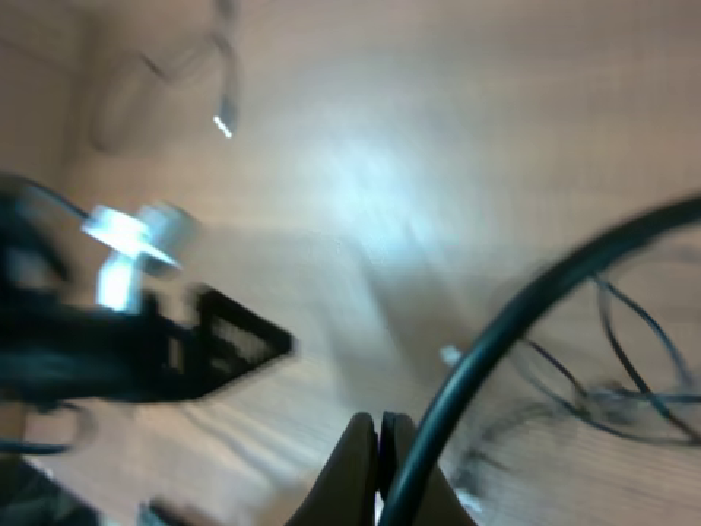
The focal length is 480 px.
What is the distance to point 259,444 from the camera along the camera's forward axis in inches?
20.38

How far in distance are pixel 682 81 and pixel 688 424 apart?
0.768 ft

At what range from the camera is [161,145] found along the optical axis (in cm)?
69.8

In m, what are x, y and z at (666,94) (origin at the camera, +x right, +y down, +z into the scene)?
(0.225, -0.120, 0.318)

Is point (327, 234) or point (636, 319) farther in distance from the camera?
point (327, 234)

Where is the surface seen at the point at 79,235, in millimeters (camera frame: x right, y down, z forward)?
(-445, -45, 811)

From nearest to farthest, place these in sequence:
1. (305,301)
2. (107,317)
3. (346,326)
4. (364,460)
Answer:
(364,460) → (107,317) → (346,326) → (305,301)

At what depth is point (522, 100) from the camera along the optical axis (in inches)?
15.03

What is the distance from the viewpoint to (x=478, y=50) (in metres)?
0.411

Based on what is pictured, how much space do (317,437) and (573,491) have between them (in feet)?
0.785

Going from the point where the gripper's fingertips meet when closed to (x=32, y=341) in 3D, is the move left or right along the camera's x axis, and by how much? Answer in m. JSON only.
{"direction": "left", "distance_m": 0.176}

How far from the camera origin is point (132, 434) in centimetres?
66.2

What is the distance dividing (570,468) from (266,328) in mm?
239

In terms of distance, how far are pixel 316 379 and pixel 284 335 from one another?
17.1 cm

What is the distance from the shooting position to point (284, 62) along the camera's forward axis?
56.2cm

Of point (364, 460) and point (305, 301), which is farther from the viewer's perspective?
point (305, 301)

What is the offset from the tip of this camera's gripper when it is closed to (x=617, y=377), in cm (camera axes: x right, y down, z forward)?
(18.1, 4.6, 22.4)

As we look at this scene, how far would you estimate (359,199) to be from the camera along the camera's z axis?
47.2 centimetres

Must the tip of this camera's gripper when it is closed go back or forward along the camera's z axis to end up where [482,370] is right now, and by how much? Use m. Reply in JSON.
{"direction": "back", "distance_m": 0.022}

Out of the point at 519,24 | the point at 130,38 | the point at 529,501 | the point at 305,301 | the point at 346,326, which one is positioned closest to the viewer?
the point at 529,501

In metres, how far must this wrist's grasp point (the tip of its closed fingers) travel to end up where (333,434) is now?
0.389

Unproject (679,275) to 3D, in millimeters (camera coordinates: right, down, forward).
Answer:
(222, 8, 302)

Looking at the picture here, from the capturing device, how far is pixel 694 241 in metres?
0.299

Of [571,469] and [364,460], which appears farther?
[571,469]

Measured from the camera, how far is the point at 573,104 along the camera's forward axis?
0.357 metres

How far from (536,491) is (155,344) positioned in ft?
0.941

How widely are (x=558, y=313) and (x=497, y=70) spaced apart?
21.2 centimetres
